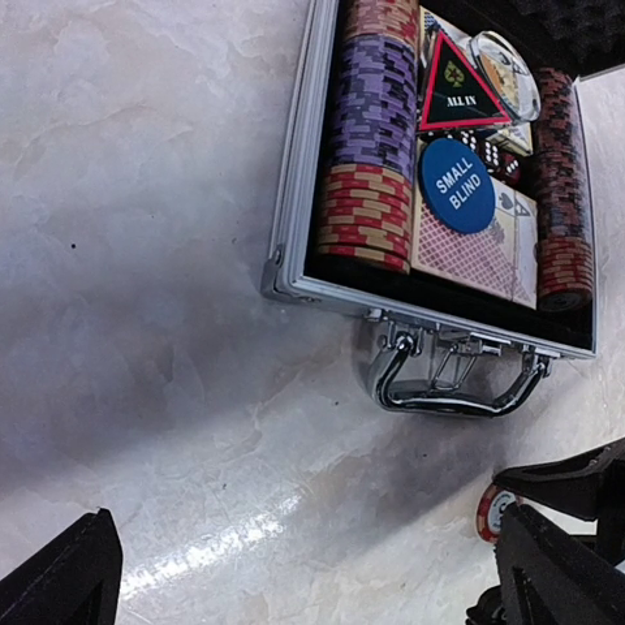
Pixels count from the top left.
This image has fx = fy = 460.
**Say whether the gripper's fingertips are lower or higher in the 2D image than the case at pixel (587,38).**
In the 2D image, the gripper's fingertips appear lower than the case at pixel (587,38).

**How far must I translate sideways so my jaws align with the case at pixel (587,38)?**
Around 19.6 cm right.

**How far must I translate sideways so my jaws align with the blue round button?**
Around 7.3 cm right.

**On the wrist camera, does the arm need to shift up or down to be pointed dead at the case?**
Up in the wrist-cam view.

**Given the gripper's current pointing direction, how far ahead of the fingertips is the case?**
Around 22.7 cm to go.

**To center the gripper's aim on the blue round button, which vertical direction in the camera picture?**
Nudge it up.

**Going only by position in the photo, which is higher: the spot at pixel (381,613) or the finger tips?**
The finger tips are higher in the photo.

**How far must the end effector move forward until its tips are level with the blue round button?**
14.5 cm forward.

